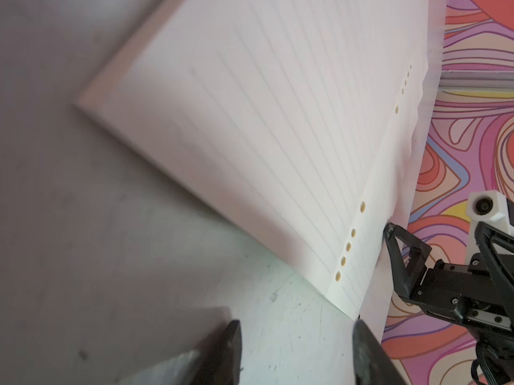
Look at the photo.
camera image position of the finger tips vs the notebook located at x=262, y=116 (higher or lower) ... lower
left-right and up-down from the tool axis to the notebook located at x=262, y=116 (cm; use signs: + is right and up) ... -1.0, 6.9
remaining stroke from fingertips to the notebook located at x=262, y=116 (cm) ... 1.7
